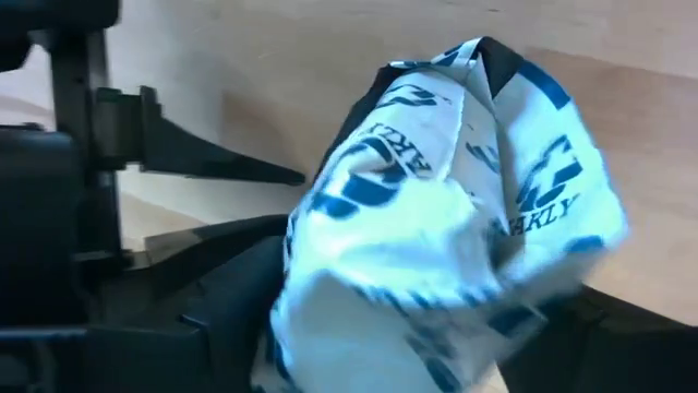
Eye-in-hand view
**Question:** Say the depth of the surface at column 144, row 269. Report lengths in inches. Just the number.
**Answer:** 4.5

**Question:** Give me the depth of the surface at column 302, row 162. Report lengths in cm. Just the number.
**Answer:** 17.6

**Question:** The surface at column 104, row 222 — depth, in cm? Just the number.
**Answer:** 11.7

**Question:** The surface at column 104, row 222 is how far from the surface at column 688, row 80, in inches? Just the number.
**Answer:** 7.5

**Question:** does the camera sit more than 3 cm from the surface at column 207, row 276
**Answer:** yes

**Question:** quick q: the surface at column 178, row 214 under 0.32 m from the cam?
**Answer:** yes

